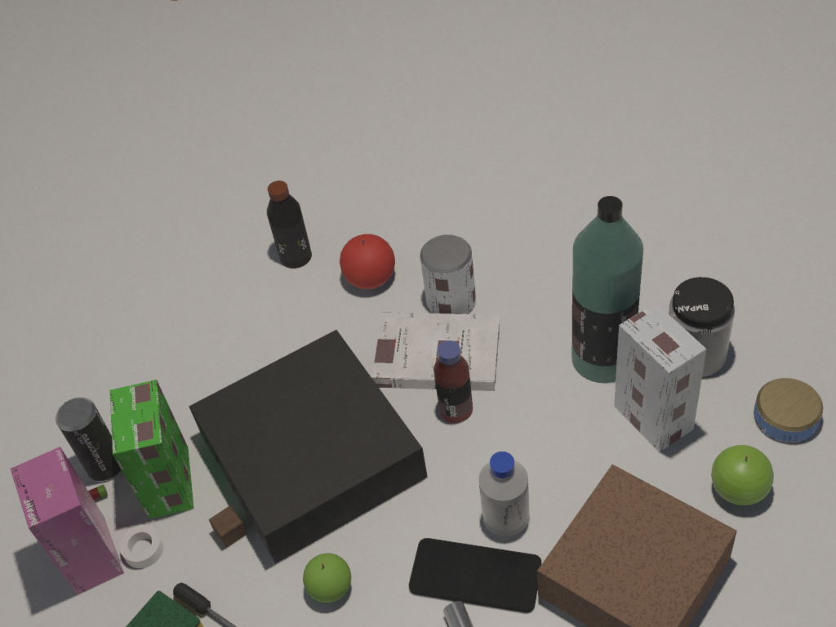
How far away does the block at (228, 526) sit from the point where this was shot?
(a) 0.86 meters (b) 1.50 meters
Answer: b
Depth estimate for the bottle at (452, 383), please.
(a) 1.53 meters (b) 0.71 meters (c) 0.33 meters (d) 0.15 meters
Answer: a
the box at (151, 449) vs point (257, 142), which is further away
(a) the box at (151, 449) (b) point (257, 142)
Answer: b
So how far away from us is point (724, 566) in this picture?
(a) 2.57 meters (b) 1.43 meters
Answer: b
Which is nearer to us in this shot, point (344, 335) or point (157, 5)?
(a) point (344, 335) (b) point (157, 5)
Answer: a
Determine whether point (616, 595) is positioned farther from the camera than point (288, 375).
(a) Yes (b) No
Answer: b
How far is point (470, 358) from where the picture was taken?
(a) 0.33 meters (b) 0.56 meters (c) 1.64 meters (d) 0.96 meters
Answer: c
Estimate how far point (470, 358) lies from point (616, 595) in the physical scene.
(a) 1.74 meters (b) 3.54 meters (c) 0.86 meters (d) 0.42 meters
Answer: d
